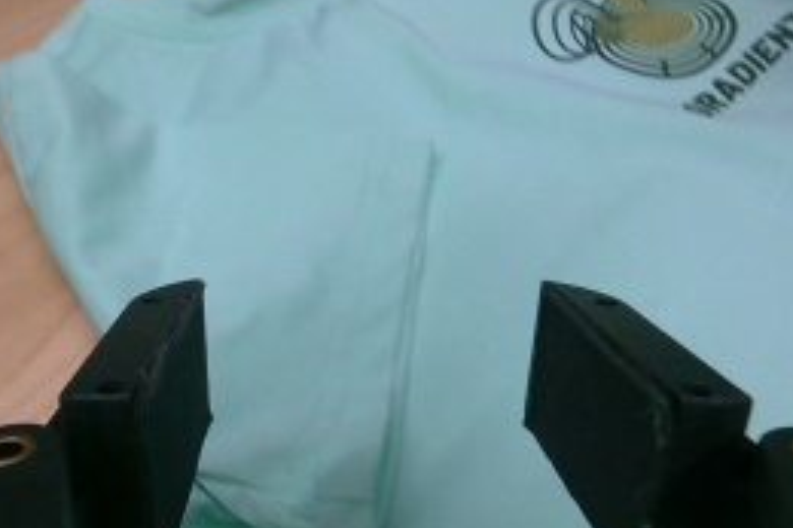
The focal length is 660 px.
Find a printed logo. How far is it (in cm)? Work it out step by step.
Position in the image: (657, 32)
Edge pixels: (537, 5), (729, 40)
Span in pixels = sqrt((729 - 537)^2 + (40 - 5)^2) = 195 px
Physical span ≈ 6.5 cm
Distance = focal length * physical span / span in pixels = 660 * 6.5 / 195 = 22.0 cm
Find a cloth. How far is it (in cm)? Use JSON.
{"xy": [678, 138], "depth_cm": 20.2}
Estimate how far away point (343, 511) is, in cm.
15.2
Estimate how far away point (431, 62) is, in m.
0.222
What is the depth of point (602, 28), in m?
0.228
